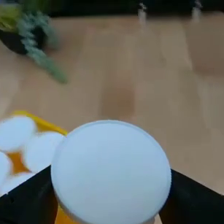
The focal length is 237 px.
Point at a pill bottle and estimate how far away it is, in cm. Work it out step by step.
Pixel: (110, 179)
Edges: (56, 148), (164, 202)
Span in the image = sqrt((164 - 56)^2 + (202 - 148)^2) = 121 px
Physical span ≈ 4.3 cm
Depth = focal length * physical span / span in the image = 237 * 4.3 / 121 = 8.4 cm
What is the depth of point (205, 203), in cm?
6.7
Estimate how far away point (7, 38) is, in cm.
40.1
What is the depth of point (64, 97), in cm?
35.1
